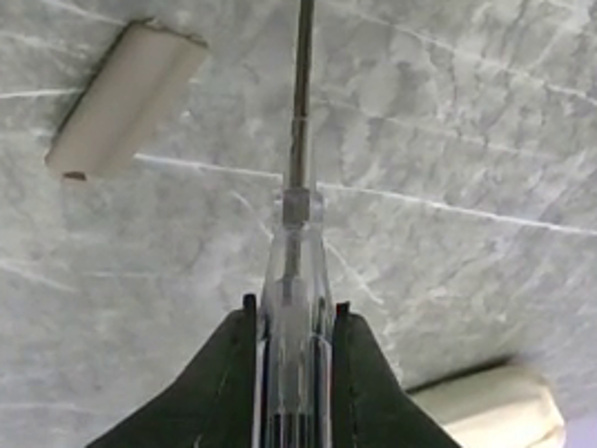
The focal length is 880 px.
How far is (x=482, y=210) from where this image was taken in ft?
1.201

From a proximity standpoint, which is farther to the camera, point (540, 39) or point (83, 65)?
point (540, 39)

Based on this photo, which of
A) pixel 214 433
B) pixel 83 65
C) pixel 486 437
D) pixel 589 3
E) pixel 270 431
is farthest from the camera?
pixel 486 437

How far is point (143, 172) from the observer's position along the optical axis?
0.281 m

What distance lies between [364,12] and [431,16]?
0.068ft

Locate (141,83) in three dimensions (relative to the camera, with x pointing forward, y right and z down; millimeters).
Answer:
(236, -42, -38)

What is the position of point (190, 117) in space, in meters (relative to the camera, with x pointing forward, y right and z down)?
(0.261, -0.032, -0.032)

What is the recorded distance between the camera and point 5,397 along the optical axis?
0.427 metres

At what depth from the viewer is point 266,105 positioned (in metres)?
0.265

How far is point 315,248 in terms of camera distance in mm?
141

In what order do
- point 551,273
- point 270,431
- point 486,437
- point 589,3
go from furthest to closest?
point 486,437 → point 551,273 → point 589,3 → point 270,431

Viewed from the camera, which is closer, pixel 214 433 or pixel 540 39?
pixel 214 433

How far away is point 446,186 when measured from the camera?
0.337 metres

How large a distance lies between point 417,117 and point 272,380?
0.579 feet

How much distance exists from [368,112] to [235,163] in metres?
0.047

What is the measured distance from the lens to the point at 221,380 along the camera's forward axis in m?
0.109

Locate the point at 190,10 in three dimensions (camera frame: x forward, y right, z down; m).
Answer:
(0.222, -0.027, -0.054)

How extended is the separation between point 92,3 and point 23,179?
0.256 ft

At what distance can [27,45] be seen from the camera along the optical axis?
220 millimetres

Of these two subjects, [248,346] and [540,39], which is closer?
[248,346]

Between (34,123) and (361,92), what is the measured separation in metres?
0.097

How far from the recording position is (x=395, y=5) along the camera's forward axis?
238mm

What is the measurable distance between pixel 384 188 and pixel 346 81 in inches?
2.88
